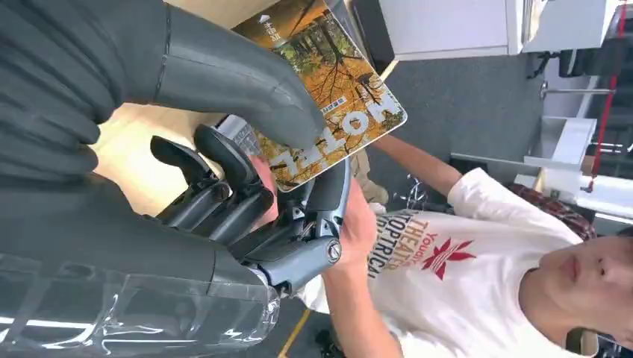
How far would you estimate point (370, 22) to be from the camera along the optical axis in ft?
2.155

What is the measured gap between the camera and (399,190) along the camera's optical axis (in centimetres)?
228.2

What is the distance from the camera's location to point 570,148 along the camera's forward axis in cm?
432.5

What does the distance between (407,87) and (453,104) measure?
0.817m

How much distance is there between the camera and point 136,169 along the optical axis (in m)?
0.402

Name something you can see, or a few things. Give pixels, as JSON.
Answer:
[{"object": "hotel key card", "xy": [328, 89]}]

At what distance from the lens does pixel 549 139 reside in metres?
4.994

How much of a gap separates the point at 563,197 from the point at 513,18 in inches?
104.57

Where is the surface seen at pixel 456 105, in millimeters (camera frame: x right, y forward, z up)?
(1196, 2759, 656)

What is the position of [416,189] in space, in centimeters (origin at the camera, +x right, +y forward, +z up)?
(74.4, 242.3, -6.0)

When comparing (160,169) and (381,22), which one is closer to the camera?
(160,169)

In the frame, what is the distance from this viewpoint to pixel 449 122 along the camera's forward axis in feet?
8.987

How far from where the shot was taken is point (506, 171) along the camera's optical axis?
256.8 cm

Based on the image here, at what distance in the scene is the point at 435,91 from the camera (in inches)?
95.49

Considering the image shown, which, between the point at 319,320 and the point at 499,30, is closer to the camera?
the point at 499,30

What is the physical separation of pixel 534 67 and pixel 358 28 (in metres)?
4.802

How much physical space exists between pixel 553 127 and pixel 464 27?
5555 millimetres

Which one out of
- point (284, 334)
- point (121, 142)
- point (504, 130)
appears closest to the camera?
point (121, 142)
